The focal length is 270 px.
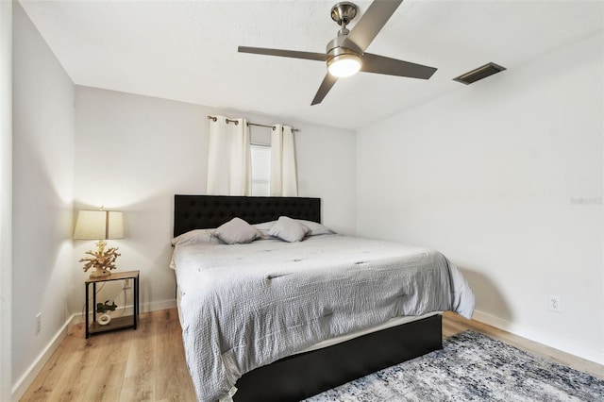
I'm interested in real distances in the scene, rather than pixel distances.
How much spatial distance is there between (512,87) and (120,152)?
4053 mm

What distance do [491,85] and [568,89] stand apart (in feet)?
2.04

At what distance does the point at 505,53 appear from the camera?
7.45ft

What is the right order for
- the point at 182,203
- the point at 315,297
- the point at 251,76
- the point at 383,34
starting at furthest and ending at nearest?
the point at 182,203, the point at 251,76, the point at 383,34, the point at 315,297

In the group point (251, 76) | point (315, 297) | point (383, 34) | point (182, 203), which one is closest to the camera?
point (315, 297)

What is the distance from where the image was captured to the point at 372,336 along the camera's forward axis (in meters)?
1.79

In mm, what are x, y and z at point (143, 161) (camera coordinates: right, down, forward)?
(-1809, -448, 3055)

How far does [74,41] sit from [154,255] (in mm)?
2105

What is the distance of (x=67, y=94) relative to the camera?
2.56 meters

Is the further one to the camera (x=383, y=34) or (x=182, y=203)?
(x=182, y=203)

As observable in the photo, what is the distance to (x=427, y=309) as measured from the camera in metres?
1.99

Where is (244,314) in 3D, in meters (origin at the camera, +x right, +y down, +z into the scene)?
(-0.29, 0.58, 1.36)

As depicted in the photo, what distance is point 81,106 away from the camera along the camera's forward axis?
2.79 metres

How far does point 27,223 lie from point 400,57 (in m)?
3.07

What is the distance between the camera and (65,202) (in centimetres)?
250

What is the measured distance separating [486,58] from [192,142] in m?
3.19

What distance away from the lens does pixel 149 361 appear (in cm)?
198

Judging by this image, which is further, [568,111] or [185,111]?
[185,111]

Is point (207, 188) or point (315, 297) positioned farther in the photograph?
point (207, 188)

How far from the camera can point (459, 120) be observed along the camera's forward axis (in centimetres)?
297

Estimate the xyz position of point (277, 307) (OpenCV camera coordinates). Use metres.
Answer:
(-0.13, 0.58, 1.45)

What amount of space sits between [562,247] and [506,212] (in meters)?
0.48

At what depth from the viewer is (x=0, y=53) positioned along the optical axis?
135 centimetres
